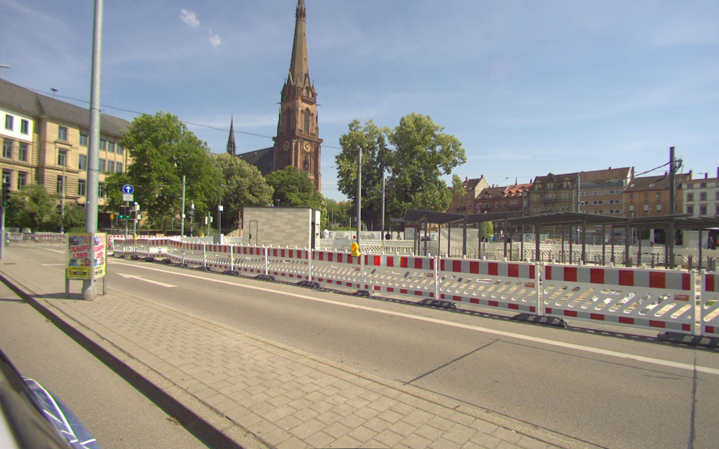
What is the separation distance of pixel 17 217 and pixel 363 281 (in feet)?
206

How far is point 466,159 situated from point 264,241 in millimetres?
45207

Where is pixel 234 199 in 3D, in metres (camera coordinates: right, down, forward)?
(-21.99, -4.26, 68.89)

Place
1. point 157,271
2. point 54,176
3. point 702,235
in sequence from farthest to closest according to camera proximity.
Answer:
1. point 54,176
2. point 702,235
3. point 157,271

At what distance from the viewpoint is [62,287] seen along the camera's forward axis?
8616mm

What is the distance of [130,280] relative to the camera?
11.4 m

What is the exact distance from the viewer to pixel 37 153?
2401 inches

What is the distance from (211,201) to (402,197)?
31.8 m

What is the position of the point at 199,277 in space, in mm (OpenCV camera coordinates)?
(-5350, 1813, 12966)

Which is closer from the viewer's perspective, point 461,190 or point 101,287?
point 101,287

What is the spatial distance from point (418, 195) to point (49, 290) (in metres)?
51.3

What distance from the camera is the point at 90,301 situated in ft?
22.7

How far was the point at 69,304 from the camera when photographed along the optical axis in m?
6.66

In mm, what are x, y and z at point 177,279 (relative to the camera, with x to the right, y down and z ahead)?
(-5620, 1745, 11900)

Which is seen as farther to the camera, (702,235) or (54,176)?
(54,176)

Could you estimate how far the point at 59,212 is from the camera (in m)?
54.5

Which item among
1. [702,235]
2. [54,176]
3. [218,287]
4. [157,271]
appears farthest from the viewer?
[54,176]

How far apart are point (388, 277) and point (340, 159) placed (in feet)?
166

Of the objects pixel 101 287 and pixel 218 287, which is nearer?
pixel 101 287

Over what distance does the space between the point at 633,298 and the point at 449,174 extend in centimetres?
5136

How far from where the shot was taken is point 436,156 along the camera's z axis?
181 feet

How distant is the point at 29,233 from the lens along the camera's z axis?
5363 cm

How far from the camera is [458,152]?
5597 centimetres
